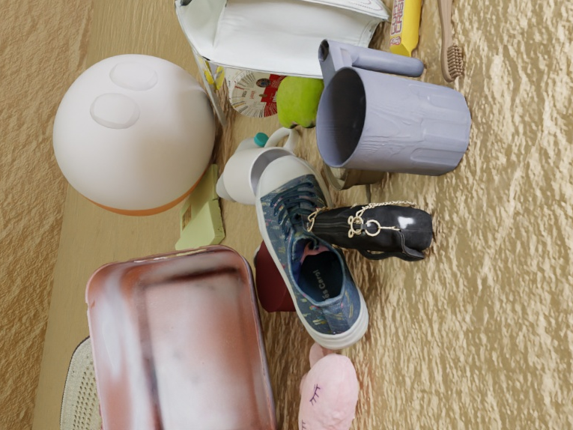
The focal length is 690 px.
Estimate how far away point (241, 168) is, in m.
0.943
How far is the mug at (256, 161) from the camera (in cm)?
86.7
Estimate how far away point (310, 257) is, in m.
0.673
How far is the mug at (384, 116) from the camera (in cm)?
59.0
